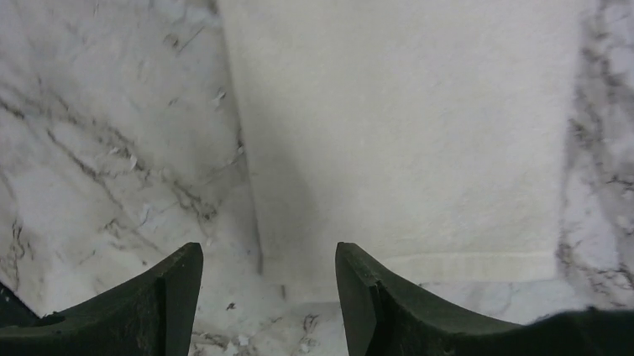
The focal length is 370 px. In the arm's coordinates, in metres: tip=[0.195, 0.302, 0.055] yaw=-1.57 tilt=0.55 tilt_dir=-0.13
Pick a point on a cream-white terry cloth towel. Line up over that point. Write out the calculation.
Cream-white terry cloth towel: pixel (403, 96)
Going straight down, the gripper lands at: (266, 213)
Gap right in the picture ≈ 0.067 m
Gap up in the picture ≈ 0.058 m
Picture right, in the arm's axes = (cos(yaw), sin(yaw)) = (cos(-1.57), sin(-1.57)) = (0.001, -1.000)
Picture up, in the arm's axes = (-sin(yaw), cos(yaw)) = (1.000, 0.001)
Move = gap right × picture right + gap up × picture up = 0.067 × (0.001, -1.000) + 0.058 × (1.000, 0.001) = (0.058, -0.067) m
Target = tip + move = (0.195, 0.302) + (0.058, -0.067) = (0.253, 0.235) m
Length of the move = √(0.058² + (-0.067)²) = 0.089 m
Already lined up (within 0.02 m)? 0.089 ≥ 0.02, so no
